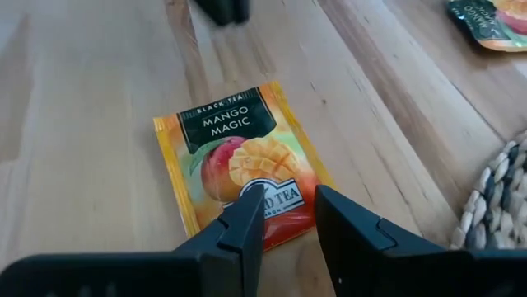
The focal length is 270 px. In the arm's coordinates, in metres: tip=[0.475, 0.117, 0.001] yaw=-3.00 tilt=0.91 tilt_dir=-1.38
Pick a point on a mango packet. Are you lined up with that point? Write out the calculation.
Mango packet: at (235, 143)
Spot straight below the gripper: (294, 197)
Error right in the picture ≈ -0.027 m
Error up in the picture ≈ 0.025 m
Picture right, in the arm's axes = (cos(yaw), sin(yaw)) = (cos(-3.00), sin(-3.00)) = (-0.990, -0.141)
Picture up, in the arm's axes = (-sin(yaw), cos(yaw)) = (0.141, -0.990)
Move = error right * picture right + error up * picture up = -0.027 * (-0.990, -0.141) + 0.025 * (0.141, -0.990) = (0.030, -0.021) m
Goal = tip + move = (0.475, 0.117) + (0.030, -0.021) = (0.505, 0.096) m
Distance to move = sqrt(0.030^2 + (-0.021)^2) = 0.037 m
Lined up (within 0.02 m)? 0.037 >= 0.02, so no
